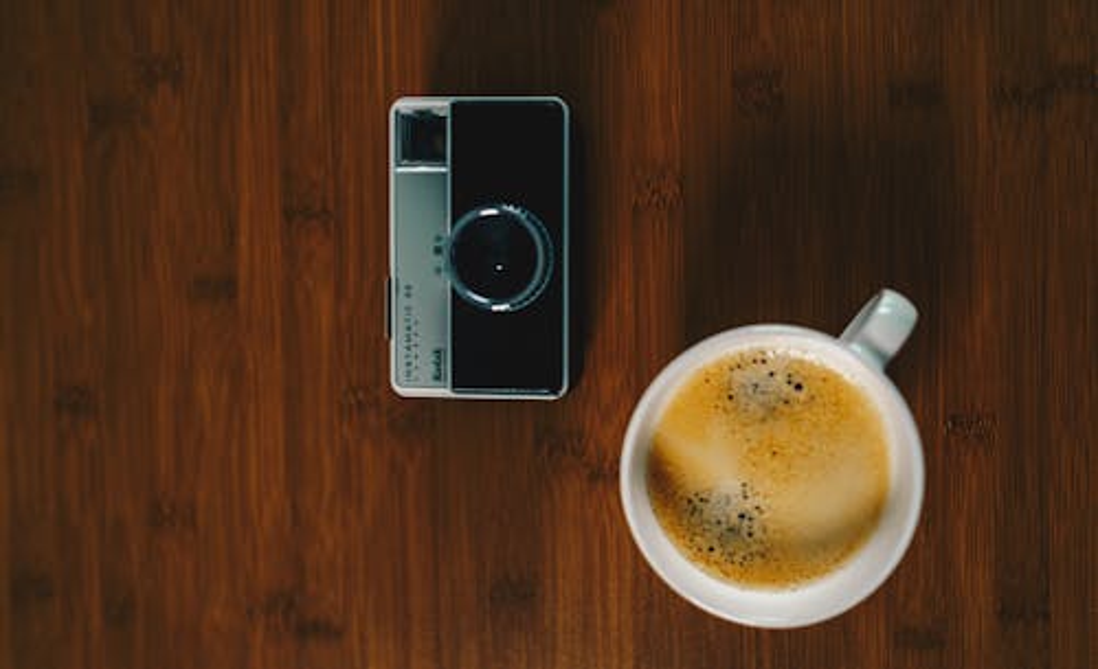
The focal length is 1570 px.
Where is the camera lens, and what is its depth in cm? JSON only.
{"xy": [499, 257], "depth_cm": 53.5}
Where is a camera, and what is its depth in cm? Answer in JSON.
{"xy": [479, 246], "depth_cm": 53.3}
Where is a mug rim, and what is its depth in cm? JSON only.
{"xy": [721, 586], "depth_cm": 51.3}
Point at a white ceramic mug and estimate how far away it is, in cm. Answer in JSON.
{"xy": [903, 470], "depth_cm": 49.6}
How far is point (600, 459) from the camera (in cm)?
56.3
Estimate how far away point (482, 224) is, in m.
0.533
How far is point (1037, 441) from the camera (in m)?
0.550
